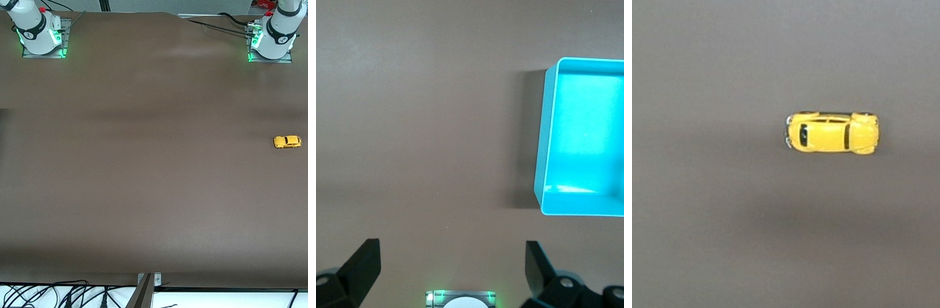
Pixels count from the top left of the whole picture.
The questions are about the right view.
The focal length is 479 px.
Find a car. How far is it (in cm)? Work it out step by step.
Pixel: (832, 132)
Endpoints: (786, 133), (878, 133)
Size in the image = 878 - 786 = 92 px
Real size ≈ 10.7 cm
Depth = focal length · real size / size in the image = 479 · 10.7 / 92 = 55.7 cm
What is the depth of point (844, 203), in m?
0.60
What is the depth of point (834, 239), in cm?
60.9
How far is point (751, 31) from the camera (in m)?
0.55
